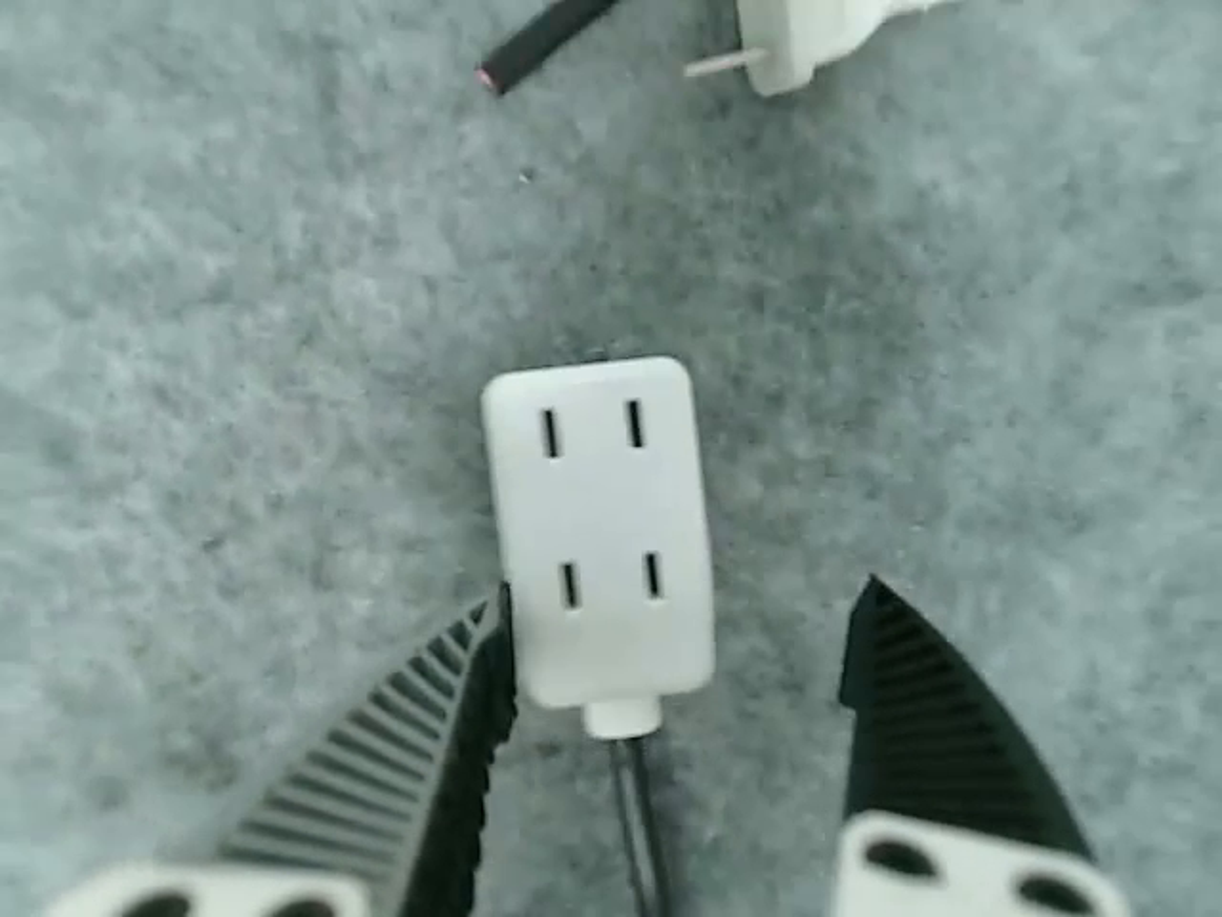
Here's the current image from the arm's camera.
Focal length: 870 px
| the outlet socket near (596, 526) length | 5.7 cm |
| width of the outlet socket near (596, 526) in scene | 3.0 cm |
